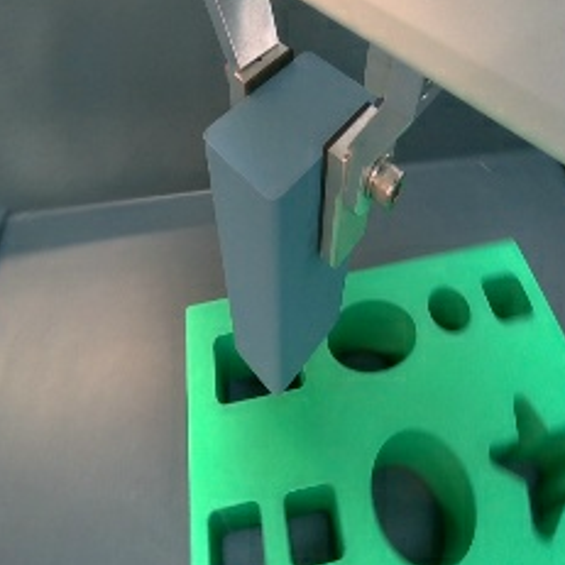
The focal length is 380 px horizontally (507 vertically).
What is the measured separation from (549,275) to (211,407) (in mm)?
284

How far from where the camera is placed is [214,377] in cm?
22.6

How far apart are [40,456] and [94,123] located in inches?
7.89

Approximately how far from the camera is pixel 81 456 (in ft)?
0.84

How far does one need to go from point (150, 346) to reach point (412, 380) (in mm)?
190

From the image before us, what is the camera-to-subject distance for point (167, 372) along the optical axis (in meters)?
0.28

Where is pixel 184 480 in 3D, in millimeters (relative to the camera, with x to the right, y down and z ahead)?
(-64, 97, 247)

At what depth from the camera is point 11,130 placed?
0.32m

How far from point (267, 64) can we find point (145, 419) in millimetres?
211

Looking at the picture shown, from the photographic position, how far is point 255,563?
0.22 metres

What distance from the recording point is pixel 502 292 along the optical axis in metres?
0.26

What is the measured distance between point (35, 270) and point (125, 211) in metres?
0.08

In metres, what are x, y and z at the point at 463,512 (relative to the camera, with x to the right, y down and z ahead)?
(0.098, 0.094, 0.205)

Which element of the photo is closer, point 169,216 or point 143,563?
point 143,563

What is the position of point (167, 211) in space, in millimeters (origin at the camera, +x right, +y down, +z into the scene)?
(-107, -49, 354)

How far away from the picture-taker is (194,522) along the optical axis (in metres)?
0.19

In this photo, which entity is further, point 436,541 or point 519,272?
point 519,272

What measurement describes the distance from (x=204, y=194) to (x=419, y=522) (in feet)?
0.88

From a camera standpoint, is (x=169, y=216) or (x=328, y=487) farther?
(x=169, y=216)

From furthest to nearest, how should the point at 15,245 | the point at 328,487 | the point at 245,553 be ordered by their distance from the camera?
the point at 15,245, the point at 245,553, the point at 328,487

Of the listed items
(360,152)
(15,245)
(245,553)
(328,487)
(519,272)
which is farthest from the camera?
(15,245)

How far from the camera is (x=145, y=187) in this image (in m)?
0.36

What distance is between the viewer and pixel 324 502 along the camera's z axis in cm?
21.5
